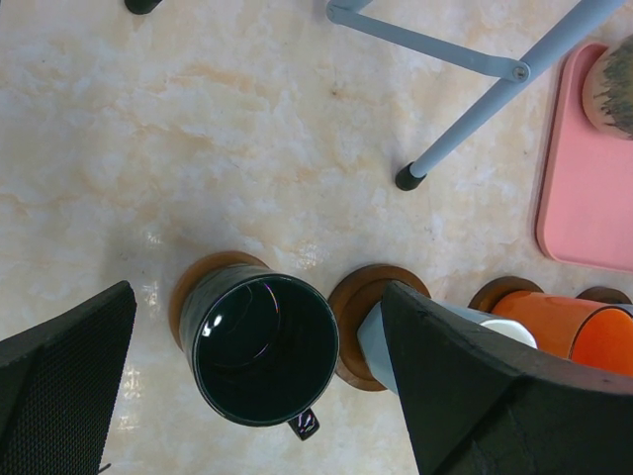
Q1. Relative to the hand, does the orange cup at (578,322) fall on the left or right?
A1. right

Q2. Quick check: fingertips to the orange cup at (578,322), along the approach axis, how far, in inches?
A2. 3.1 inches

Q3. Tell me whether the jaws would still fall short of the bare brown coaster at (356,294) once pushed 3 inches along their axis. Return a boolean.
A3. true

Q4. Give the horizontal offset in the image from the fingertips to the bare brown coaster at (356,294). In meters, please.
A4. 0.082 meters right

